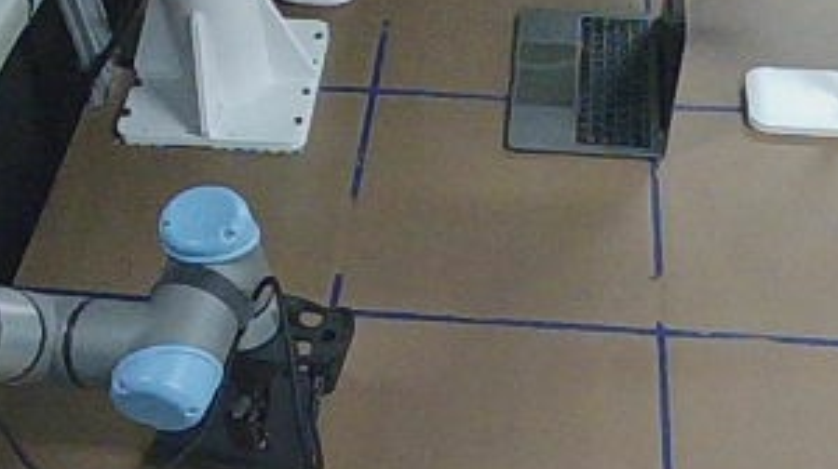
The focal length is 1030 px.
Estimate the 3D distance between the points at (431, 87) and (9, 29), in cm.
99.5
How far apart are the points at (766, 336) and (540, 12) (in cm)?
65.4
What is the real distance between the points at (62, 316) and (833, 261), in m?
0.925
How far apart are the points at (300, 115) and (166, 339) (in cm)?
71.4
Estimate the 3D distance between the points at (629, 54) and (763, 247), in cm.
38.7
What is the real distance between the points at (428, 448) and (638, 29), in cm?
77.4
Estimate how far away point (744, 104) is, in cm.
146.2
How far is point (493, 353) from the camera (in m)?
1.220
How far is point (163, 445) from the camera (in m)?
1.137
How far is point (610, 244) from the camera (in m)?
1.316
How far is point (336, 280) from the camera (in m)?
1.284
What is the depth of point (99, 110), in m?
1.453
